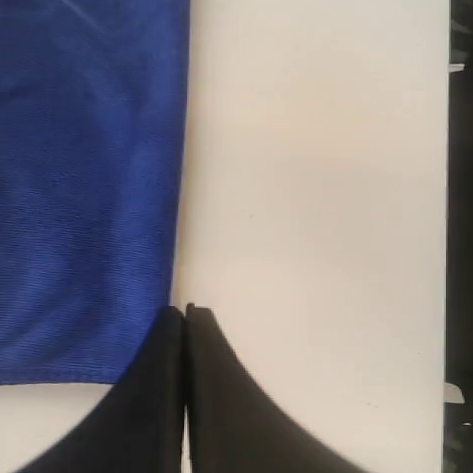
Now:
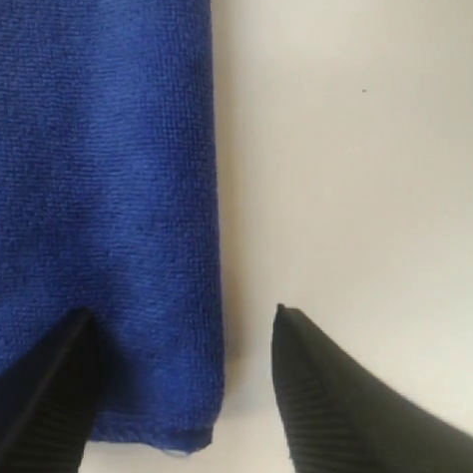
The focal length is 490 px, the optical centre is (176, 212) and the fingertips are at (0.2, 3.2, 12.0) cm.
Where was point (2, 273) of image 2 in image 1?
[61, 292]
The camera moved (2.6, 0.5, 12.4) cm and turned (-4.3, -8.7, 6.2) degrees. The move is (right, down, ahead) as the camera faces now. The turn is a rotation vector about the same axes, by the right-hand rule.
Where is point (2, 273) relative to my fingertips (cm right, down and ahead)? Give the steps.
Match in image 1: (61, 292)
Lens distortion: small
With the camera's turn undone = (61, 292) rotated by (4.3, 8.7, -6.2) degrees = (145, 261)
Shift in x = 145 - 2 = 143 px
Pixels from centre = 145 - 176 = -31 px
Depth = (focal length · move right - pixels from centre · move ahead) / shift = (490 · 2.6 - (-31) · 12.4) / 143 = (1274 - (-384.4)) / 143 = 1658.4 / 143 = 11.6 cm
Right of the camera = (x - centre x) · depth / focal length = (2 - 176) · 11.6 / 490 = -4.1 cm
Down from the camera = (y - centre y) · depth / focal length = (273 - 212) · 11.6 / 490 = 1.4 cm
Offset = (right, down, depth) - fingertips = (-4.1, 1.4, 11.6) - (0.2, 3.2, 12.0) = (-4.3, -1.8, -0.4) cm
Between the fingers? maybe
